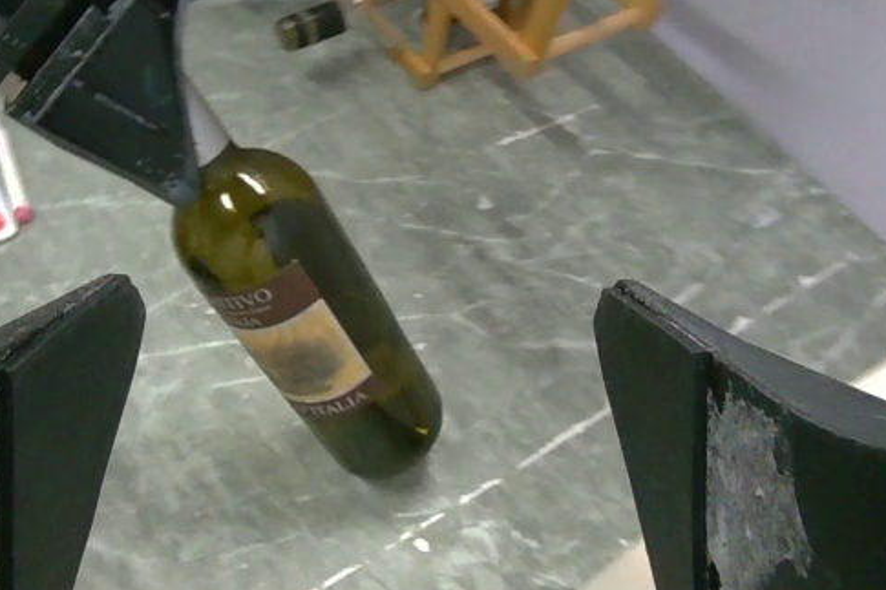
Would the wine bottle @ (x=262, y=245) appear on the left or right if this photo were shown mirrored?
right
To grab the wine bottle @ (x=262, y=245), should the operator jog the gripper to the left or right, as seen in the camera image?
left
